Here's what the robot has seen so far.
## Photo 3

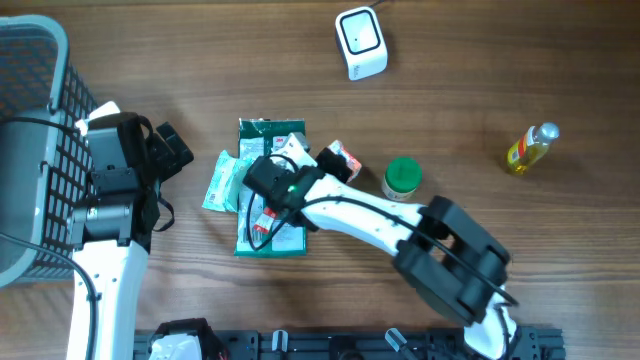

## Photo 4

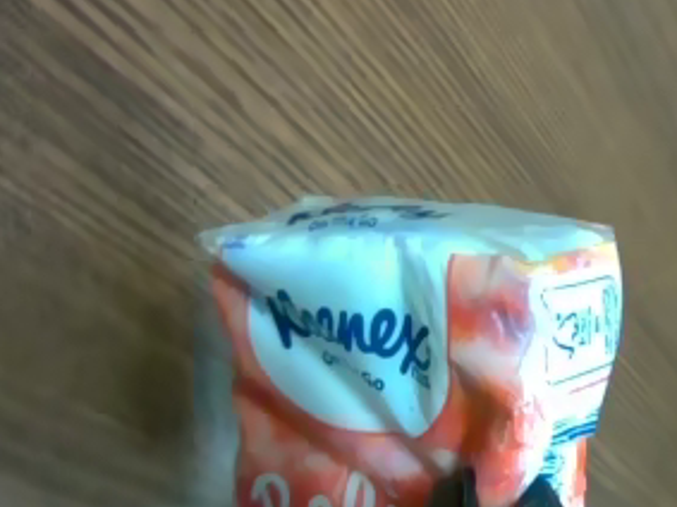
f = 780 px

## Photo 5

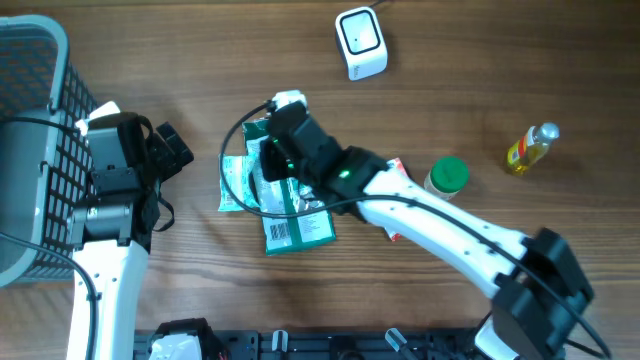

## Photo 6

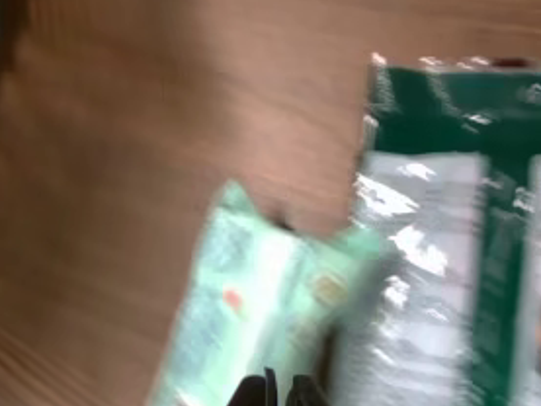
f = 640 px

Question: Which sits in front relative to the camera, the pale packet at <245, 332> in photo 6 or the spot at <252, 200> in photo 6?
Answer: pale packet at <245, 332> in photo 6

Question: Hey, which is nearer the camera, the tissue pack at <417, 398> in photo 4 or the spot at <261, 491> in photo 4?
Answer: tissue pack at <417, 398> in photo 4

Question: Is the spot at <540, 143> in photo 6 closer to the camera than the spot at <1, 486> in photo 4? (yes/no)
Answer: No

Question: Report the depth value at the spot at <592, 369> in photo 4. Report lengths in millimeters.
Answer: 85

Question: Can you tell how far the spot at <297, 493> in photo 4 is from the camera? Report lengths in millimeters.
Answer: 107

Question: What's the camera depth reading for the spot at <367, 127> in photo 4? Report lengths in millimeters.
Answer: 167

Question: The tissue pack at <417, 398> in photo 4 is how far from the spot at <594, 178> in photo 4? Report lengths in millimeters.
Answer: 154

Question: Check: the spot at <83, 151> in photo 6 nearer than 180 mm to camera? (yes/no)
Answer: No

